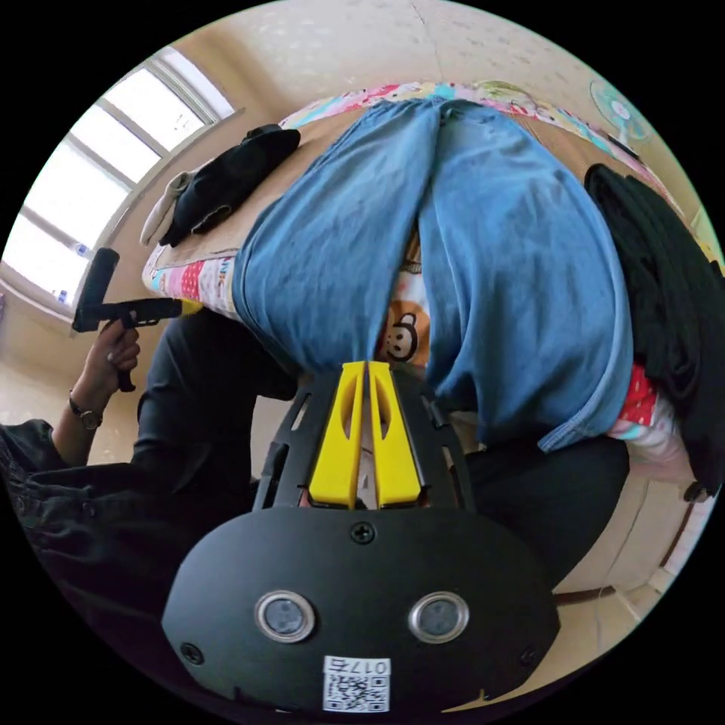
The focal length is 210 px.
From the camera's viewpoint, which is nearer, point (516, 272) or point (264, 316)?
point (516, 272)

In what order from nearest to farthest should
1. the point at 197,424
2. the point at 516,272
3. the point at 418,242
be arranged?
the point at 516,272
the point at 418,242
the point at 197,424

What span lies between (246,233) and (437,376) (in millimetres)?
395

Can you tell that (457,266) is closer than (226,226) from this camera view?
Yes

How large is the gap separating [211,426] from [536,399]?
46.9 centimetres

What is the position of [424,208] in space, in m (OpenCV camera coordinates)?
(0.072, -0.192, 0.202)

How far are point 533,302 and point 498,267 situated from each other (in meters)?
0.042

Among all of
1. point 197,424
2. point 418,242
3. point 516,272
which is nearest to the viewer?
point 516,272

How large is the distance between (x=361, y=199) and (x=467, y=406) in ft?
0.910

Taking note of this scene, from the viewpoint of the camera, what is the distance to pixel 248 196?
38.1cm

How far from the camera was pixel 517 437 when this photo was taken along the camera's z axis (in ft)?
0.651

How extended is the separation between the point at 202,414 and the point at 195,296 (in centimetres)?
24.7

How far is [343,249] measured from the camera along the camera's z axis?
215 millimetres

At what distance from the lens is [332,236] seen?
22.0cm

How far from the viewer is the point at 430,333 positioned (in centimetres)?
18.3

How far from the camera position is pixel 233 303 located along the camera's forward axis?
29.3 cm

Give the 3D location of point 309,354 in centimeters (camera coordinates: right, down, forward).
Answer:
(-7.0, -2.1, 26.5)

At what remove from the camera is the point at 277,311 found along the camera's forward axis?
253 millimetres

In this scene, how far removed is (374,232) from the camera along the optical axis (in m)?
0.207

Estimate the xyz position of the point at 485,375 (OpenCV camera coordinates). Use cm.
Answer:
(10.6, 0.4, 16.6)

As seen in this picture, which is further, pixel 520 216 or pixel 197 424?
pixel 197 424

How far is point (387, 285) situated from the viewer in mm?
199

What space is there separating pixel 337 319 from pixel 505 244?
0.614ft
